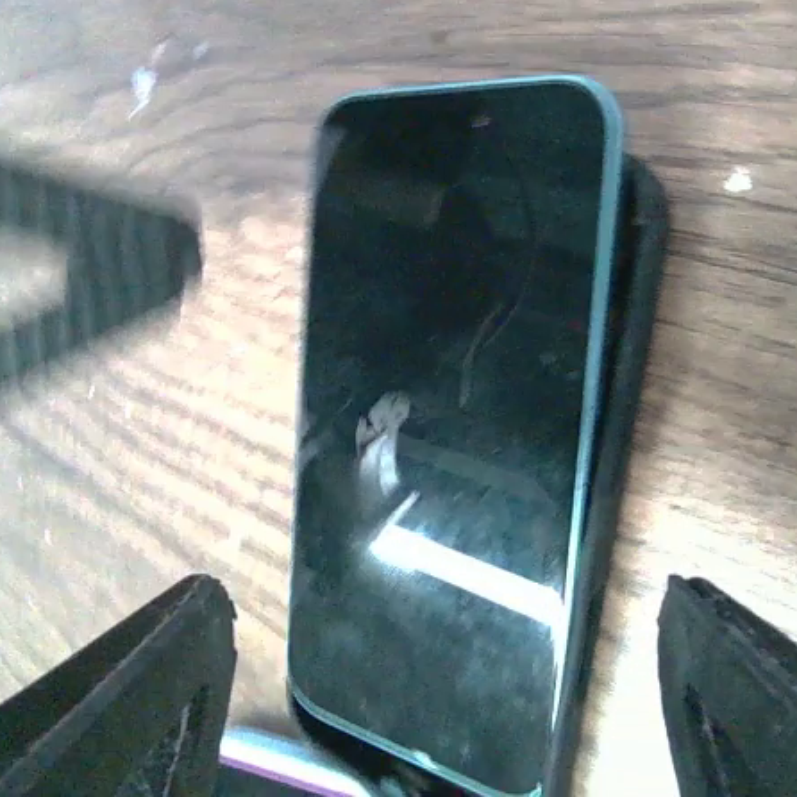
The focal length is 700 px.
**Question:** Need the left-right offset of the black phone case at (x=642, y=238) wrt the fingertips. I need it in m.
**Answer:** Just about 0.038 m to the right.

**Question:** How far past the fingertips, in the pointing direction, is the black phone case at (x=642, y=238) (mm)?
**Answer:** About 64 mm.

